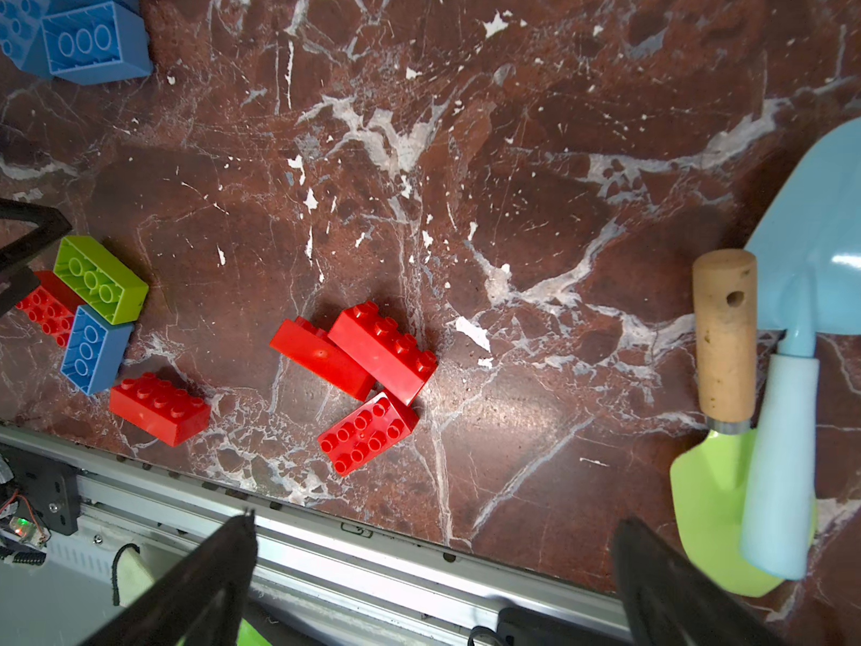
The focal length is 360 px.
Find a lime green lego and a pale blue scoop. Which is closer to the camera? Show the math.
Lime green lego: pixel (89, 267), depth ≈ 27.9 cm
Pale blue scoop: pixel (835, 238), depth ≈ 16.6 cm
Depths: 16.6 < 27.9
Closer: pale blue scoop
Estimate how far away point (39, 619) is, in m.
0.422
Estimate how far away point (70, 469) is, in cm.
35.4
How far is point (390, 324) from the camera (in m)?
0.229
